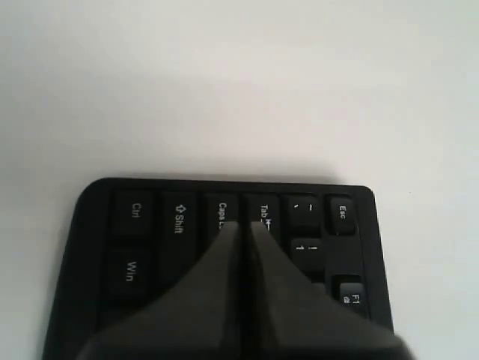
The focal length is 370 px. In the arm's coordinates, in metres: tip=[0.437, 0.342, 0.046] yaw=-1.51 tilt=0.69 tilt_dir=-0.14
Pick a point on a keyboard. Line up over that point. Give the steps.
Keyboard: at (140, 232)
Spot straight below the gripper: (218, 273)
Gap right in the image ≈ -0.036 m
Gap up in the image ≈ 0.015 m
Image right, in the arm's axes = (cos(yaw), sin(yaw)) = (cos(-1.51), sin(-1.51)) = (0.061, -0.998)
Image up, in the arm's axes = (-sin(yaw), cos(yaw)) = (0.998, 0.061)
Move = gap right × image right + gap up × image up = -0.036 × (0.061, -0.998) + 0.015 × (0.998, 0.061) = (0.013, 0.037) m
Goal = tip + move = (0.437, 0.342) + (0.013, 0.037) = (0.450, 0.379) m
Length of the move = √(0.013² + 0.037²) = 0.039 m
Already lined up (within 0.02 m)? 0.039 ≥ 0.02, so no
